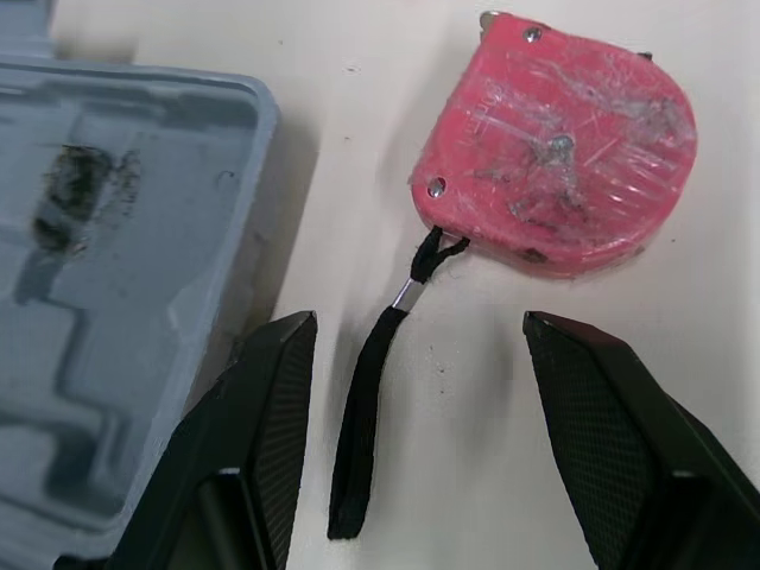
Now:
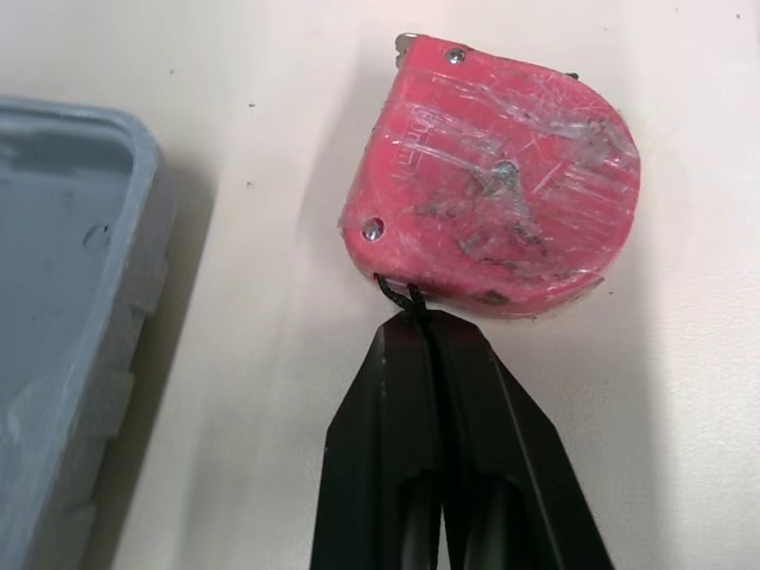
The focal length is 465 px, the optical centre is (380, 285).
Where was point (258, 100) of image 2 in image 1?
[356, 65]
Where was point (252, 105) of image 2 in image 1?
[351, 69]
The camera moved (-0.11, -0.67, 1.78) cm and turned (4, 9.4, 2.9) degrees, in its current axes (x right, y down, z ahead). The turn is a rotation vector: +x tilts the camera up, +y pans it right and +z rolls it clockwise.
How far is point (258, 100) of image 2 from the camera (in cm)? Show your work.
Same point in image 1: (356, 65)
Lens distortion: small
With the camera's turn undone = (356, 65) rotated by (-4, -9.4, -2.9) degrees = (270, 102)
Parallax in x = 270 - 258 = 12 px
Pixels from centre = 270 - 380 = -110 px
Depth = (focal length * move right - pixels from centre * move ahead) / parallax = (465 * (-0.11) - (-110) * 1.78) / 12 = (-51.15 - (-195.8)) / 12 = 144.65 / 12 = 12.1 cm
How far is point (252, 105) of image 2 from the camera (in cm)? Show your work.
Same point in image 1: (351, 69)
Lens distortion: small
With the camera's turn undone = (351, 69) rotated by (-4, -9.4, -2.9) degrees = (265, 106)
Parallax in x = 265 - 252 = 13 px
Pixels from centre = 265 - 380 = -115 px
Depth = (focal length * move right - pixels from centre * move ahead) / parallax = (465 * (-0.11) - (-115) * 1.78) / 13 = (-51.15 - (-204.7)) / 13 = 153.55 / 13 = 11.8 cm
